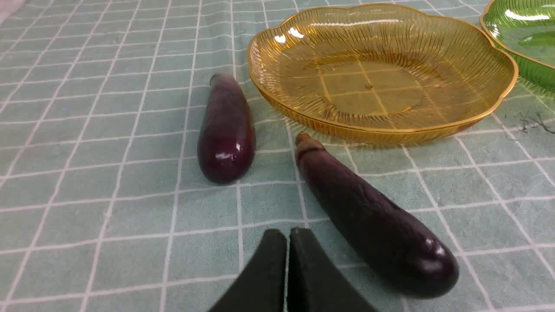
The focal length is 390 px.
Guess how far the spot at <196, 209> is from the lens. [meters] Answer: Close to 0.284 meters.
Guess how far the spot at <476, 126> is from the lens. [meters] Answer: The depth is 0.344 meters.
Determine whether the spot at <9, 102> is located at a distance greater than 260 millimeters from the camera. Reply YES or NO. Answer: YES.
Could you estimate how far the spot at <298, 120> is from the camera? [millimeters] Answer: Somewhere near 331 millimeters.
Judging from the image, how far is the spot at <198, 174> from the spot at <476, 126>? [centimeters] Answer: Somewhere around 24.2 centimeters.
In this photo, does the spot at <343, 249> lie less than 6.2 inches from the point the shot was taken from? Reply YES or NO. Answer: NO.
